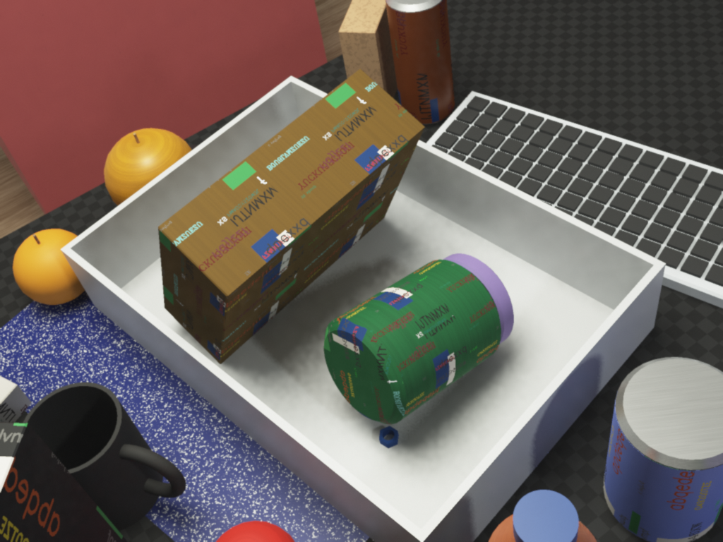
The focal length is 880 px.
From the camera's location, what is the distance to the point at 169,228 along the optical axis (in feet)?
1.890

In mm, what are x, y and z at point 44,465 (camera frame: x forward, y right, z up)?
(446, -160, -98)

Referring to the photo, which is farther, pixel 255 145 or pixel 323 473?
pixel 255 145

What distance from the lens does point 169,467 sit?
0.576 m

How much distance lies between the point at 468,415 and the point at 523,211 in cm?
16.3

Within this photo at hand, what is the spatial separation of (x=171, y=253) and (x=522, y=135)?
36.1 centimetres

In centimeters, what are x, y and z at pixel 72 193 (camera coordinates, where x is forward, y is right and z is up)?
(181.2, -59.3, 16.0)

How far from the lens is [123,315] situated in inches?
27.40

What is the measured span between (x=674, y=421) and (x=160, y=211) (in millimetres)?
457

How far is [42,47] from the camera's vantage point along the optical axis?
62.67 inches

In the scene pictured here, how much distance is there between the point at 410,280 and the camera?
0.618 m

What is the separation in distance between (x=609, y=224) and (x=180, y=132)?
132.4cm

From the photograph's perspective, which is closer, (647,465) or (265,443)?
(647,465)

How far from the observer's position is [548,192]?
0.750 m

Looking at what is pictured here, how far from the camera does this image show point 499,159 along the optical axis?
784mm

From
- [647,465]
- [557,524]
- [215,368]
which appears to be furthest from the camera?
[215,368]

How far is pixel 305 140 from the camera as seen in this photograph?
2.035 ft
